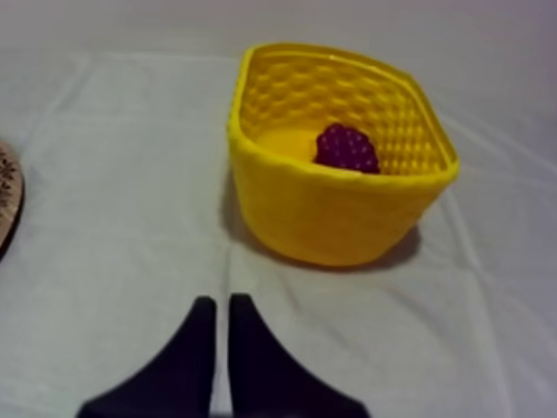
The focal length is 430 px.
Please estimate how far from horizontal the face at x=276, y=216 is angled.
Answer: around 81 deg
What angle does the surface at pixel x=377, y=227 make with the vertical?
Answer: around 8 deg
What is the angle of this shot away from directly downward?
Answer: around 47 deg
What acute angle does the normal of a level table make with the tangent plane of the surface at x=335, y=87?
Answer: around 8 deg
